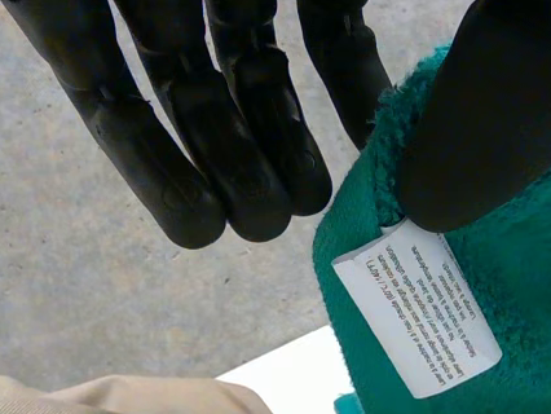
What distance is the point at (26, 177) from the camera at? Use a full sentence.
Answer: From where the picture was taken, the point at (26, 177) is about 21.9 in away.
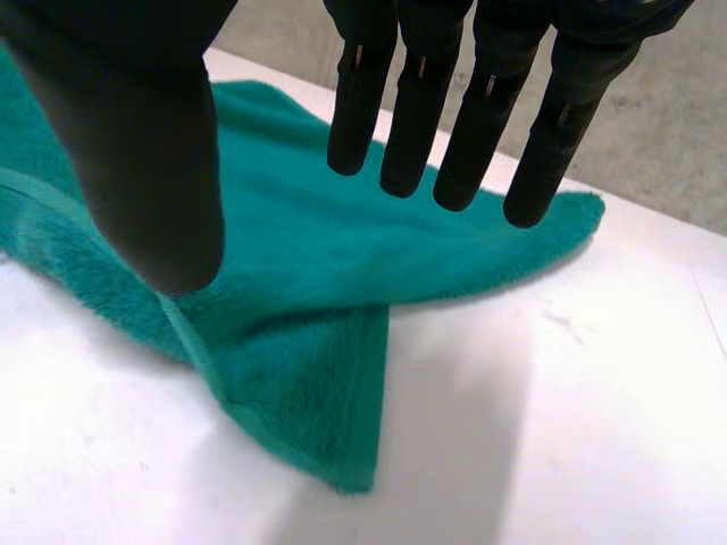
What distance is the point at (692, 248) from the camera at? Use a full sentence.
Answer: From where the picture was taken, the point at (692, 248) is about 18.7 in away.
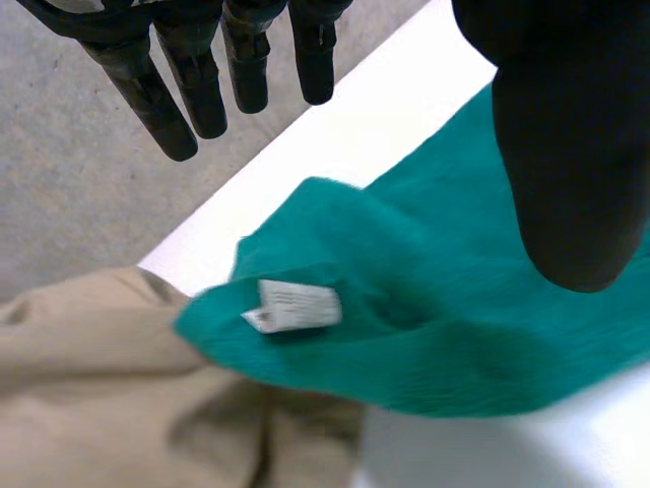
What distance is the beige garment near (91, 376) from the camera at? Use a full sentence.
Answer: From where the picture was taken, the beige garment near (91, 376) is about 8.2 in away.
